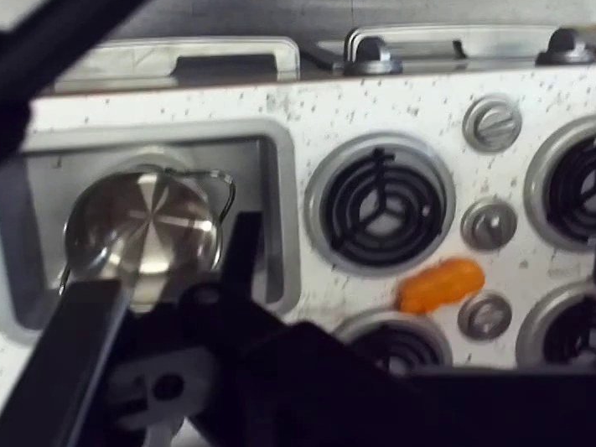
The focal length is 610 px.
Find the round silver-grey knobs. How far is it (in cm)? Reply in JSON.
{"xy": [485, 316], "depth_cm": 58.1}
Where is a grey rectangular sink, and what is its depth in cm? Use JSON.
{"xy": [287, 211], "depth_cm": 52.6}
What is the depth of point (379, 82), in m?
0.52
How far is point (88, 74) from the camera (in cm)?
59.8
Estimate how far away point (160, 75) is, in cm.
60.0
